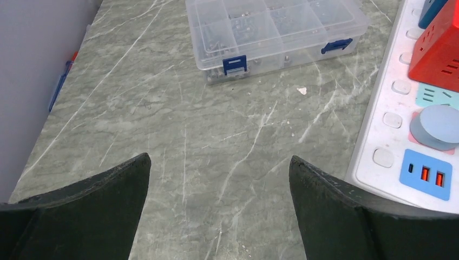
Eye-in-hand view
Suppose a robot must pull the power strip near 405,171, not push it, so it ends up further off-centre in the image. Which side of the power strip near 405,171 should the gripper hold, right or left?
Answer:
right
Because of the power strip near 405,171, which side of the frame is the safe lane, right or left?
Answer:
left
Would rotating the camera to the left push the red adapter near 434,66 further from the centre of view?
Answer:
yes
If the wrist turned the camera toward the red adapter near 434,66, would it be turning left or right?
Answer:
right
